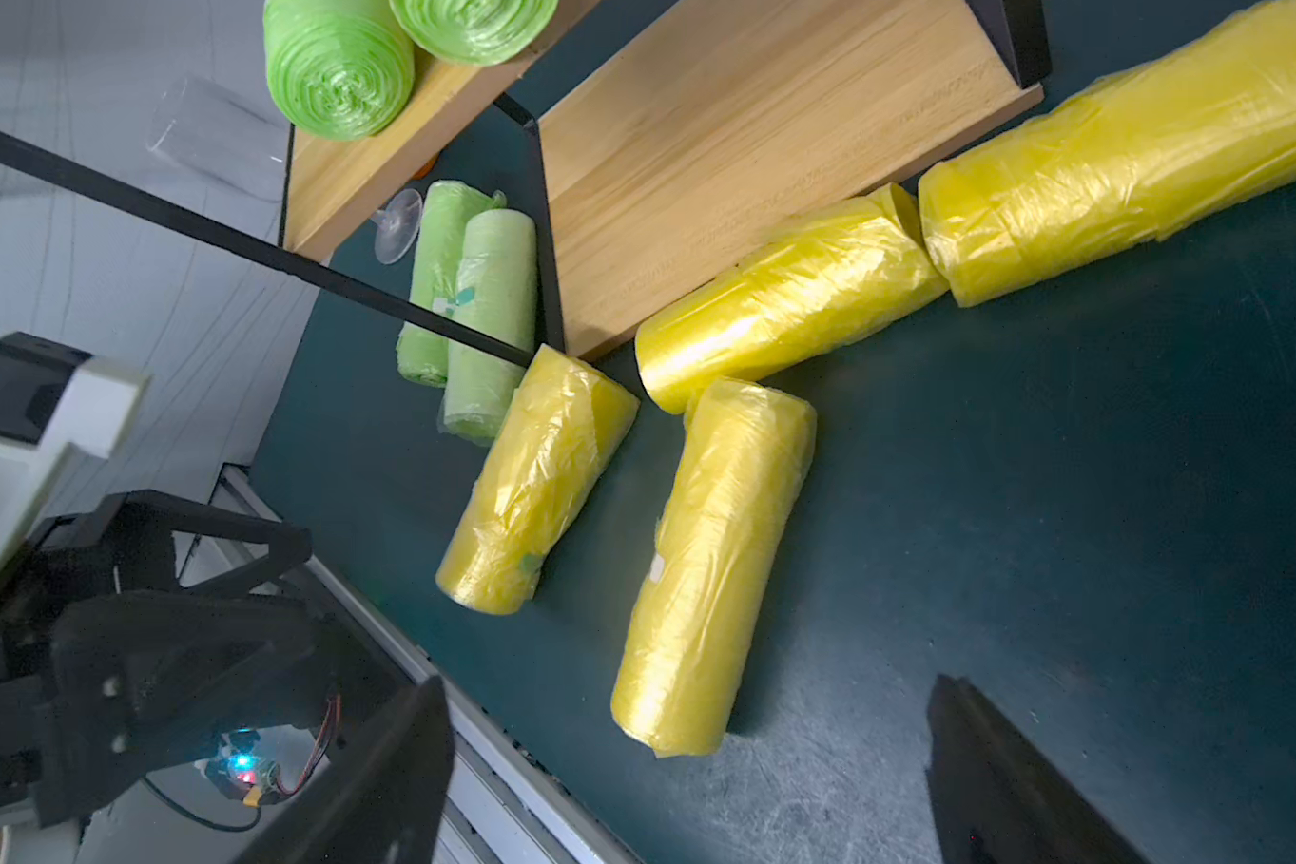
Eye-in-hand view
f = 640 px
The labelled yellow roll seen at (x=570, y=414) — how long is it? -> 13.9 centimeters or so.
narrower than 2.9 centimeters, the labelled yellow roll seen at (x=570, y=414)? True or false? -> False.
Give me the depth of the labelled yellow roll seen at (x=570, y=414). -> Maybe 33.1 centimeters.
